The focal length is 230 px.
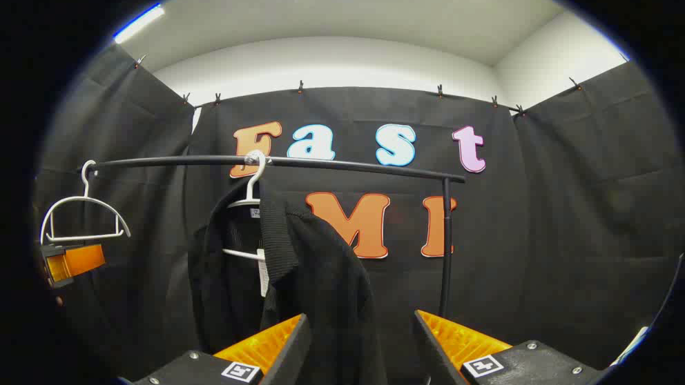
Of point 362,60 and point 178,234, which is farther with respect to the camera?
point 362,60

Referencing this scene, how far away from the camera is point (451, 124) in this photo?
116.1cm

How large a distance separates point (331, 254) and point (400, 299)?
91.0 centimetres

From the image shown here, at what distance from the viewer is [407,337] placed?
36.17 inches

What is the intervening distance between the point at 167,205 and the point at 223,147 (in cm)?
50.2

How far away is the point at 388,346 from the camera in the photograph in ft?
3.003

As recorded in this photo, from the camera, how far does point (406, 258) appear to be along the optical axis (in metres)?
1.001

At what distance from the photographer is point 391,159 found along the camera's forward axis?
1.113m

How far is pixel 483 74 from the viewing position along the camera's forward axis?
132.4cm

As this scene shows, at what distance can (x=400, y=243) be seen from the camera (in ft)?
3.335

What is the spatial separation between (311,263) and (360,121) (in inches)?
41.86

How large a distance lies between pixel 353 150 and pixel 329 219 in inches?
16.74

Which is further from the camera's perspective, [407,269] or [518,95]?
[518,95]

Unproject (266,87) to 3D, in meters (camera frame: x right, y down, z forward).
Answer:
(-0.519, -0.815, 1.261)

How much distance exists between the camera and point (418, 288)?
96.8cm

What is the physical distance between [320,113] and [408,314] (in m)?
1.345

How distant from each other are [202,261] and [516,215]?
1.476 metres

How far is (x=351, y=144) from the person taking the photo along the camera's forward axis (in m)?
1.138

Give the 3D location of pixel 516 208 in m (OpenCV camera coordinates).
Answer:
(1.043, 0.078, 1.016)

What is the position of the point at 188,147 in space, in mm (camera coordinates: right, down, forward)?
(-971, -348, 1103)

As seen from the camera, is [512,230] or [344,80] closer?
[512,230]
